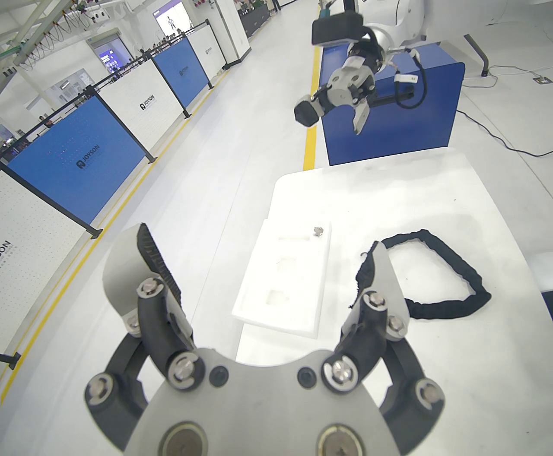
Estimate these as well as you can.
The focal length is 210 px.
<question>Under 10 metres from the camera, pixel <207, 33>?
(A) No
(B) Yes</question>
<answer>B</answer>
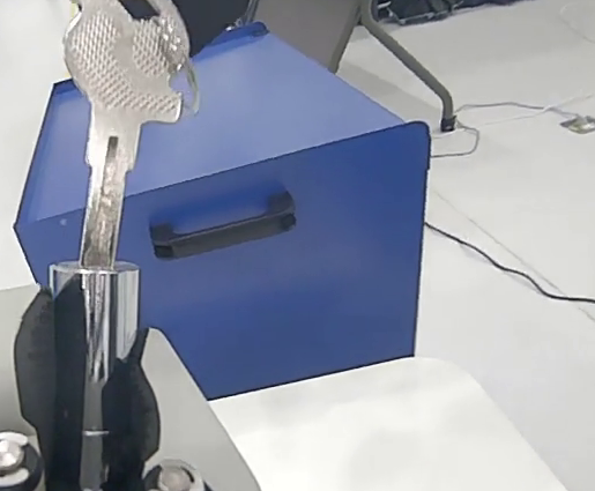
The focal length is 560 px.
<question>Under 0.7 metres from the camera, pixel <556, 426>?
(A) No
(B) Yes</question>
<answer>A</answer>
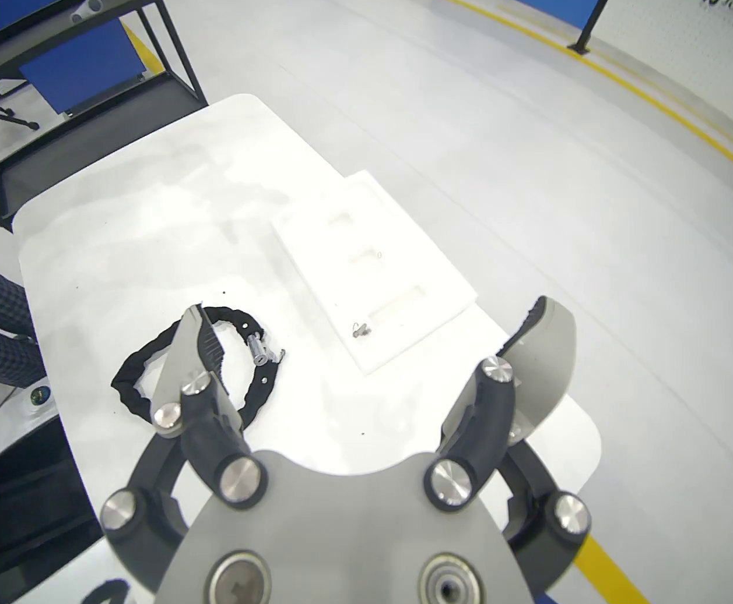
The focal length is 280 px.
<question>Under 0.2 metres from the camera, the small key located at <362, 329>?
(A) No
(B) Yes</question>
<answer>A</answer>
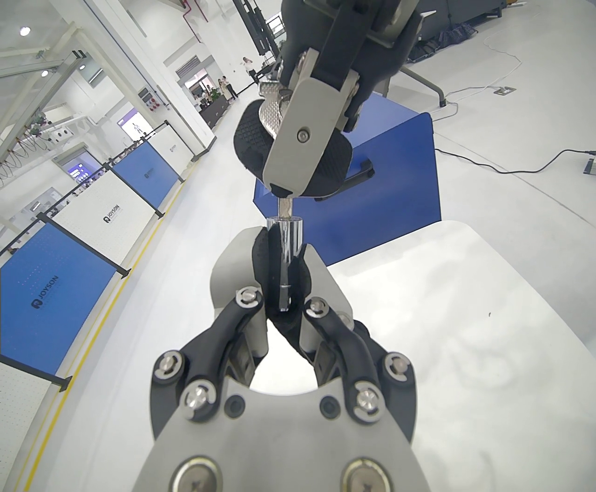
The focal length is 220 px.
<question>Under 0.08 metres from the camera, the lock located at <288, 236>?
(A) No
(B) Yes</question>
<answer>A</answer>
